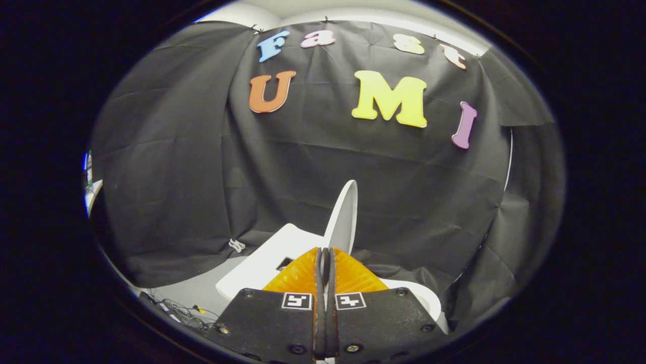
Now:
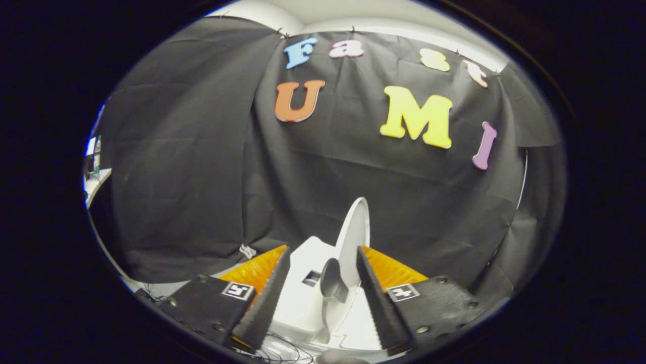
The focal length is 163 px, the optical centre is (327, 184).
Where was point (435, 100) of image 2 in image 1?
[408, 81]
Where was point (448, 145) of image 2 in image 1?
[424, 125]
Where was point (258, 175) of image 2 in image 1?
[238, 168]
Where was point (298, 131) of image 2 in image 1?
[272, 121]
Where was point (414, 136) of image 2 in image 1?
[387, 117]
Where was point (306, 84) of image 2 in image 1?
[277, 75]
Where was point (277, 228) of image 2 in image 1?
[262, 219]
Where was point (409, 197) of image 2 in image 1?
[387, 179]
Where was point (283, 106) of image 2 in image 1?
[256, 98]
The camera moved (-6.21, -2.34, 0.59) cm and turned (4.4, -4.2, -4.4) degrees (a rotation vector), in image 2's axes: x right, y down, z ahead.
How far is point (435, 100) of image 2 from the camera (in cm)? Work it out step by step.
In image 1: (408, 81)
Lens distortion: too large to triangulate
Depth by eye ≈ 61.3 cm
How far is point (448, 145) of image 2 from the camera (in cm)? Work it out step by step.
In image 1: (424, 125)
Lens distortion: too large to triangulate
Depth by eye ≈ 65.7 cm
